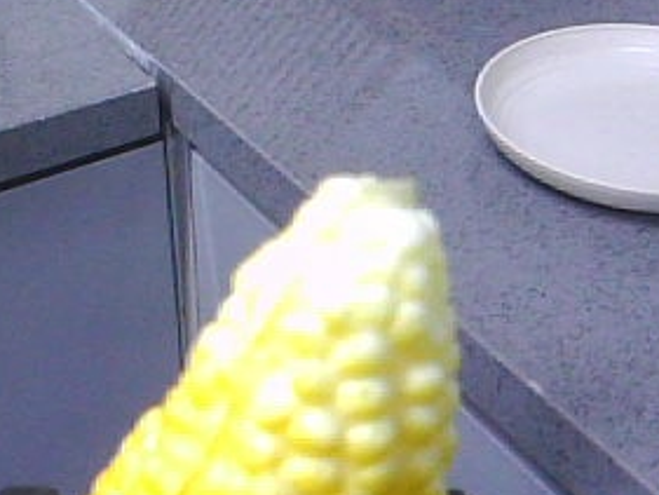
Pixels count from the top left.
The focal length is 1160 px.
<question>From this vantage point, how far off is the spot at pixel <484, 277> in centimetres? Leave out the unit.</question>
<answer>63.6</answer>
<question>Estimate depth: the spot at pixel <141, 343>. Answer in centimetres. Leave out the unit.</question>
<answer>94.1</answer>
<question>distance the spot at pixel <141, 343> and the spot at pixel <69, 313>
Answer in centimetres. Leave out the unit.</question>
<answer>8.3</answer>
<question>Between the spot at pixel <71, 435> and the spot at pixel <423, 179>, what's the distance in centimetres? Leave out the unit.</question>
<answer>41.4</answer>
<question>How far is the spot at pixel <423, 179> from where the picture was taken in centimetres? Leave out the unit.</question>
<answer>70.9</answer>
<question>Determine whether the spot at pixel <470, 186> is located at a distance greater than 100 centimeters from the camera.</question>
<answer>no</answer>
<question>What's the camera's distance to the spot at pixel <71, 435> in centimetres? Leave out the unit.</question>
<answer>95.2</answer>
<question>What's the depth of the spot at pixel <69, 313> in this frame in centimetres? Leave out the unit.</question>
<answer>87.9</answer>
